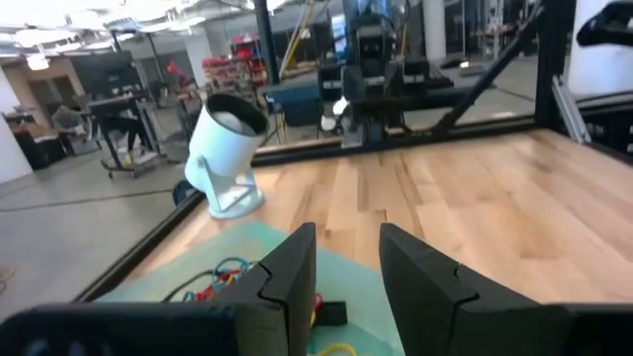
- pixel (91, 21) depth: 384 cm.
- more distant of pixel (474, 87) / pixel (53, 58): Pixel (53, 58).
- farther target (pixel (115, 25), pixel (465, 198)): Pixel (115, 25).
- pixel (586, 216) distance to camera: 32 cm.
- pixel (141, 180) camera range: 323 cm.
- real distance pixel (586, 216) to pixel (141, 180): 357 cm.
